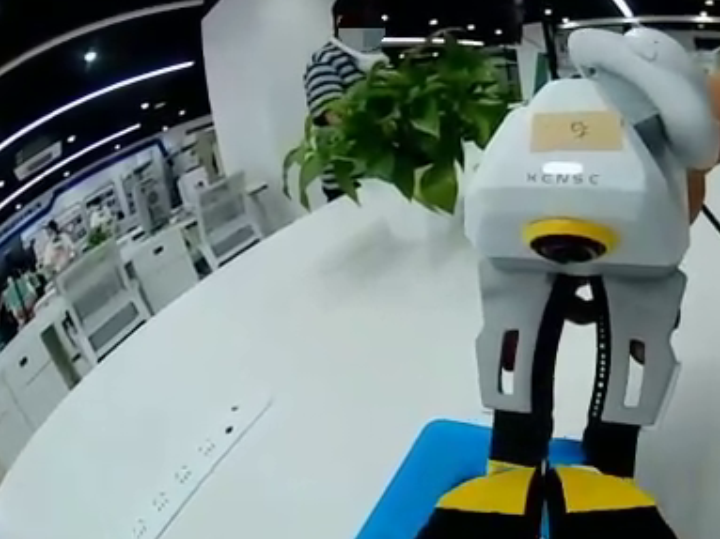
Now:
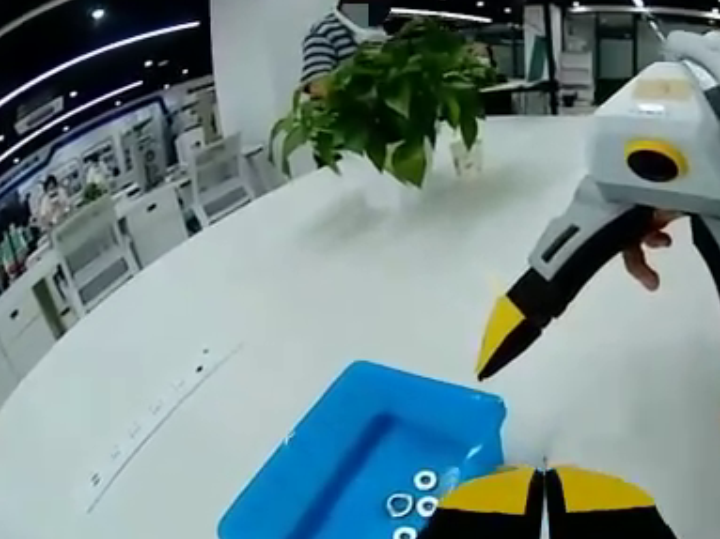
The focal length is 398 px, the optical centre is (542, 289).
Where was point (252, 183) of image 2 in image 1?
[260, 221]
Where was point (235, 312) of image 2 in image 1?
[261, 362]
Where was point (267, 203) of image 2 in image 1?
[281, 240]
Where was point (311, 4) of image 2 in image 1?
[304, 37]
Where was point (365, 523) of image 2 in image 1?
out of view
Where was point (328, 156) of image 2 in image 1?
[347, 186]
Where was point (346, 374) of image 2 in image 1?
[420, 438]
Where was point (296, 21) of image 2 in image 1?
[290, 55]
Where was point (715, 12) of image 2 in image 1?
[703, 15]
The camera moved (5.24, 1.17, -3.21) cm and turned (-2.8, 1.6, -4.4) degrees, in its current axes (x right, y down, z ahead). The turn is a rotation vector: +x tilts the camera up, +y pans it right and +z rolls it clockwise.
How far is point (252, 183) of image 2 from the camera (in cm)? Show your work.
In image 1: (260, 221)
Lens distortion: too large to triangulate
Depth by eye ~ 215.6 cm
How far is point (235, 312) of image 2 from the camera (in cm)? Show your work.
In image 1: (261, 362)
Lens distortion: too large to triangulate
Depth by eye ~ 40.9 cm
